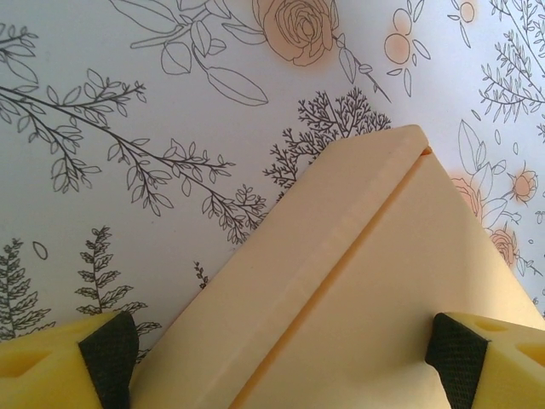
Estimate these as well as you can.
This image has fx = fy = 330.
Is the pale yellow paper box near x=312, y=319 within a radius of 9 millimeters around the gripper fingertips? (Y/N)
N.
